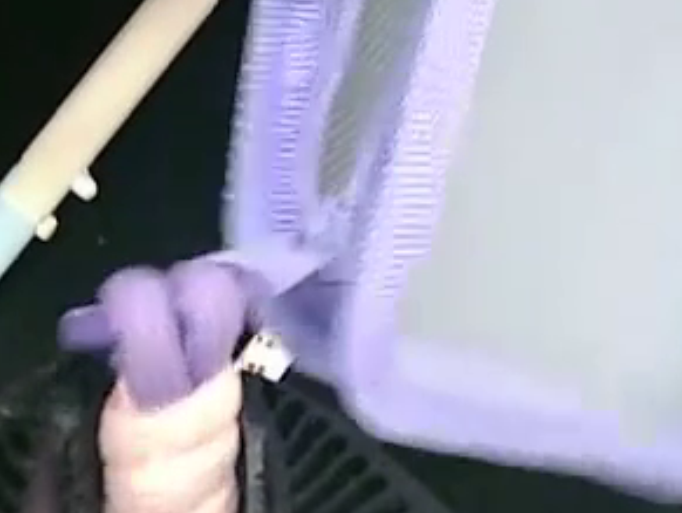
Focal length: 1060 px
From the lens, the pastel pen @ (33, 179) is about 22 centimeters away.
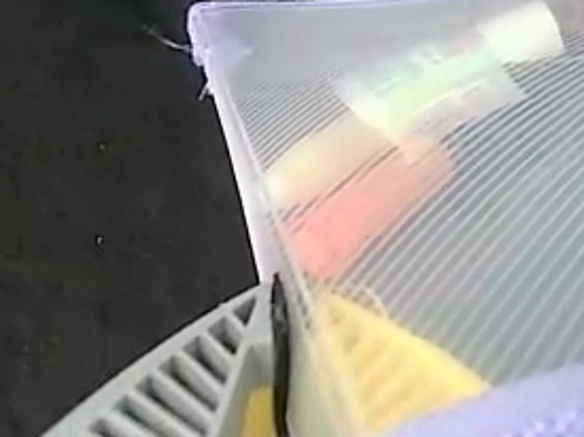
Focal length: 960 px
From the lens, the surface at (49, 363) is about 29 centimeters away.
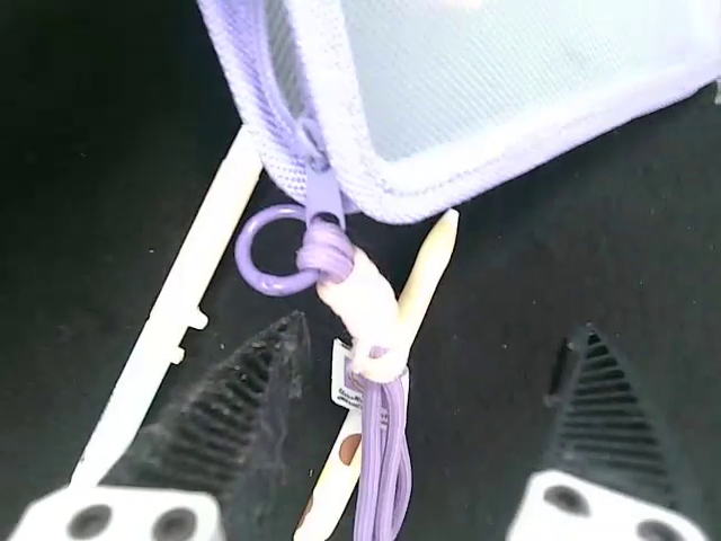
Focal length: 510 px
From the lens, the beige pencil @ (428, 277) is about 19 centimeters away.
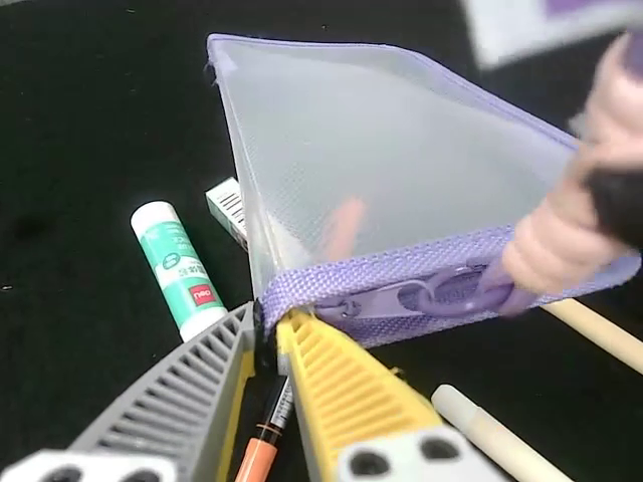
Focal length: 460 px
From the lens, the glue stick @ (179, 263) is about 19 centimeters away.
